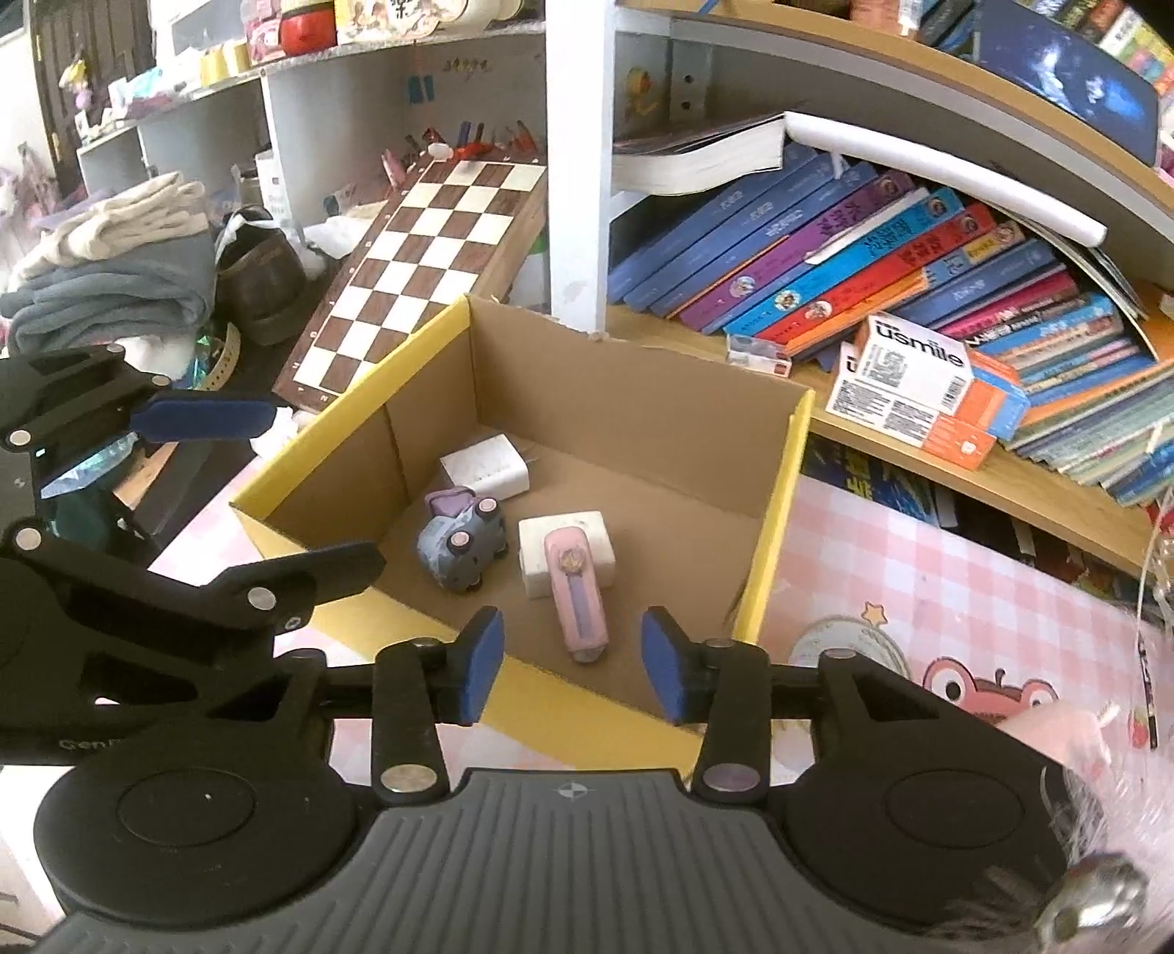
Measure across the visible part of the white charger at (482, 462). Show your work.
Actual size ≈ 4.6 cm
Opposite edges: (473, 442), (499, 501)
Apparent size = sqrt((499 - 473)^2 + (501 - 442)^2) = 64 px
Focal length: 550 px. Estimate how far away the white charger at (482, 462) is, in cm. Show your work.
Depth = focal length * actual size / apparent size = 550 * 4.6 / 64 = 39.5 cm
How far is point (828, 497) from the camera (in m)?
0.390
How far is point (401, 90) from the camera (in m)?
0.592
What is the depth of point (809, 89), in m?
0.406
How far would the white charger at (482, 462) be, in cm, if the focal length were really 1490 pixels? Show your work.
Depth = focal length * actual size / apparent size = 1490 * 4.6 / 64 = 107.1 cm
